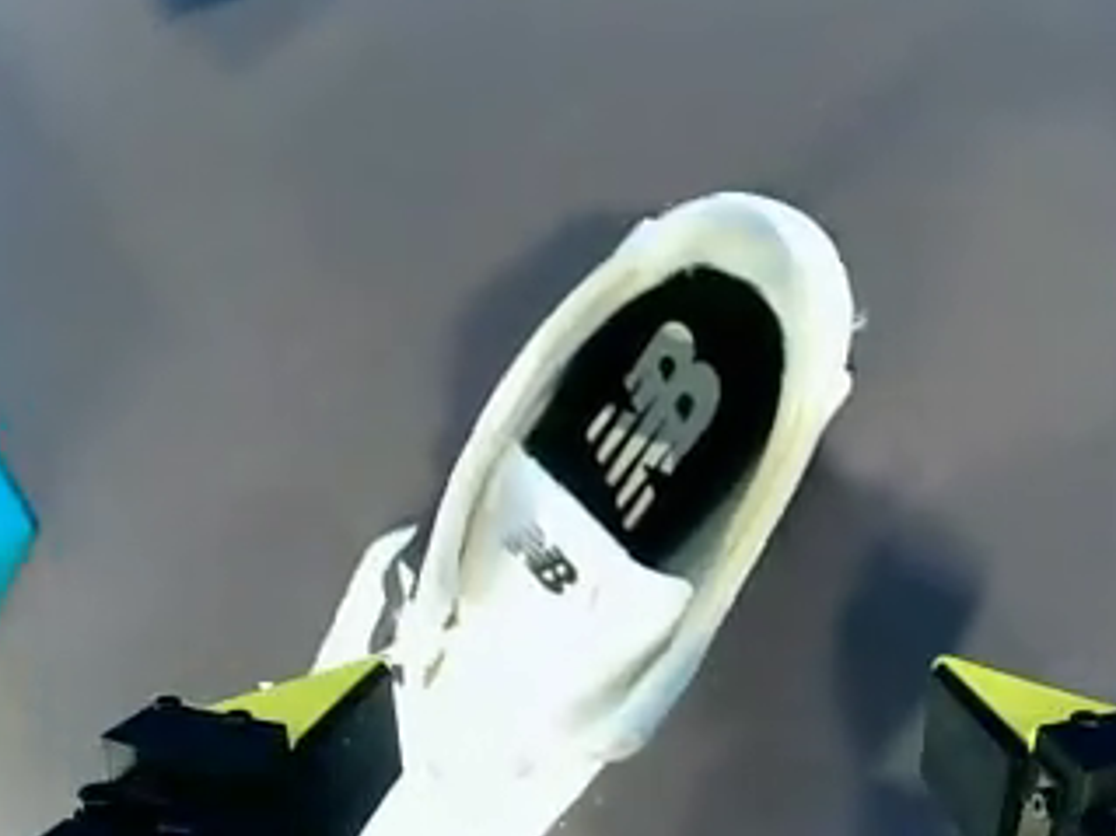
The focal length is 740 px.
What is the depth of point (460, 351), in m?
0.264
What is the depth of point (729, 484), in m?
0.216
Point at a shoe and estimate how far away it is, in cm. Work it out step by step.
Position in the image: (603, 547)
Edges: (454, 469), (704, 654)
Apparent span = sqrt((704 - 454)^2 + (654 - 469)^2) = 311 px
Actual span: about 7.5 cm
Depth = focal length * actual span / apparent span = 740 * 7.5 / 311 = 17.8 cm
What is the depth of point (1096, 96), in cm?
26.1
